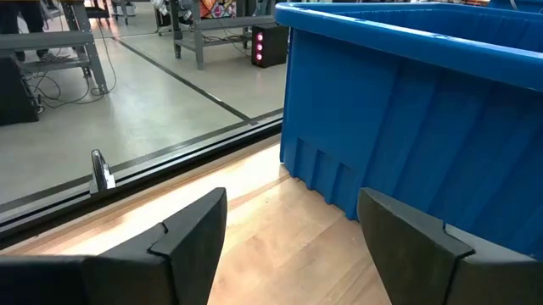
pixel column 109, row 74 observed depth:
3.14 m
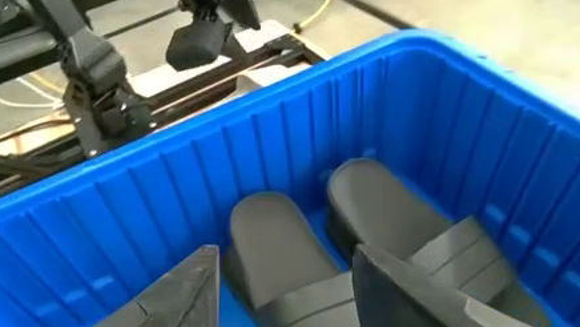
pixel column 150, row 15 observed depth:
3.08 m
